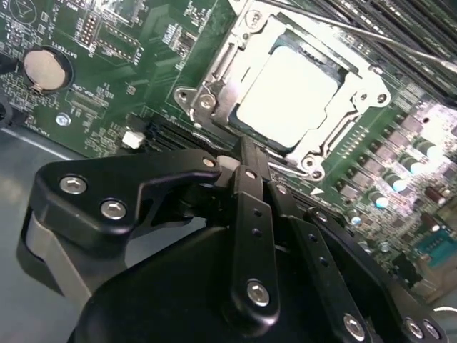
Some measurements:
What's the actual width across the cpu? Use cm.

4.4

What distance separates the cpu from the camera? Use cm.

14.8

